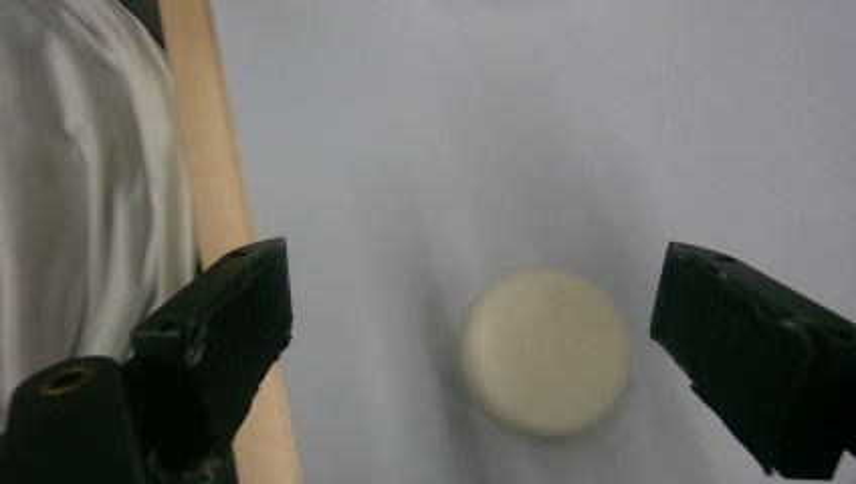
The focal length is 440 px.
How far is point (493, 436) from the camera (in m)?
0.192
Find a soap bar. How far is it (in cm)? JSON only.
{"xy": [546, 351], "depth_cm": 16.3}
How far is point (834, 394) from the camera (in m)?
0.057
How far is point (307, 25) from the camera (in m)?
0.238
